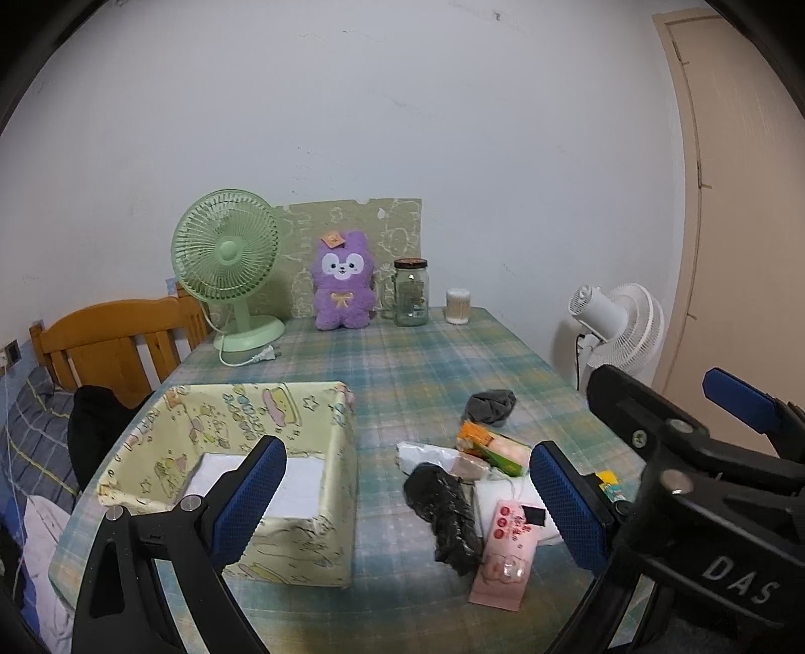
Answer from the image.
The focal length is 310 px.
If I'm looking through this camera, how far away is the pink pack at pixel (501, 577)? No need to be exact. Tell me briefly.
18 centimetres or so.
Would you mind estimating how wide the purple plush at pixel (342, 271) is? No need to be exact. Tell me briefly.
Around 13 centimetres, I'd say.
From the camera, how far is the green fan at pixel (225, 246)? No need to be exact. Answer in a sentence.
It's about 44 centimetres away.
